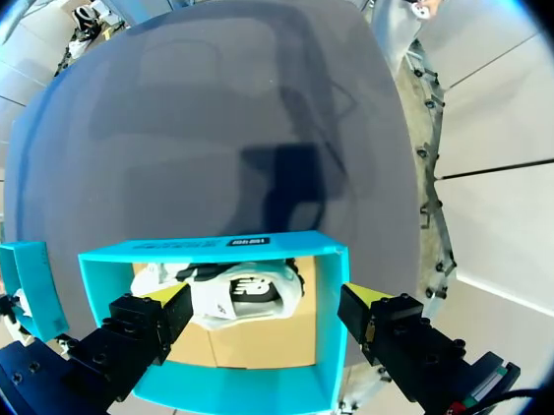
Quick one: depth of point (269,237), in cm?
30.0 centimetres
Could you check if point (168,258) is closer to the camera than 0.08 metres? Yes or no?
No
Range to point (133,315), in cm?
5.9 centimetres
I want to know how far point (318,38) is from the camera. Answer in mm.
354 millimetres
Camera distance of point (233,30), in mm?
346 millimetres
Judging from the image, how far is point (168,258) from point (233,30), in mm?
489 millimetres
